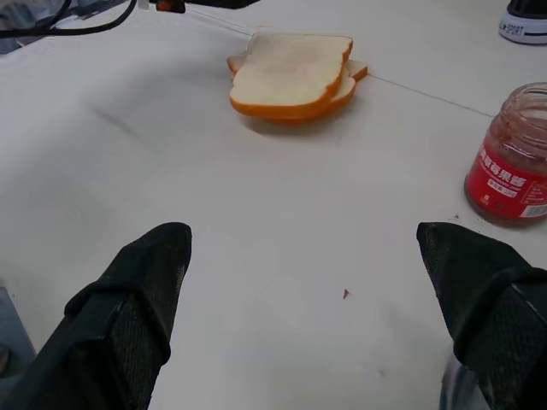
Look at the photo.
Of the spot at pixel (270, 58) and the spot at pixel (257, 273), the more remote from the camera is the spot at pixel (270, 58).
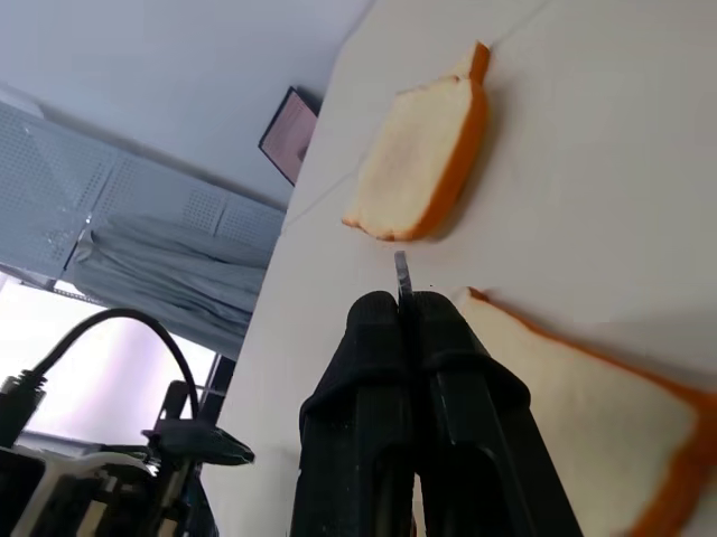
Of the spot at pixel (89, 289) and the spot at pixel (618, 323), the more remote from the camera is the spot at pixel (89, 289).
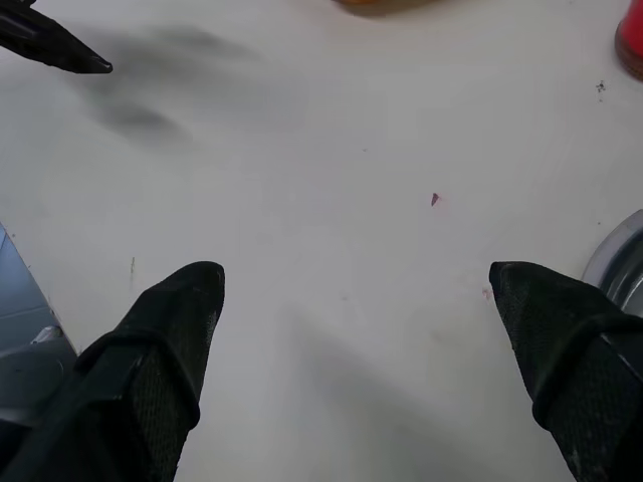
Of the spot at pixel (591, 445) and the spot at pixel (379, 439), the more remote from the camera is the spot at pixel (379, 439).
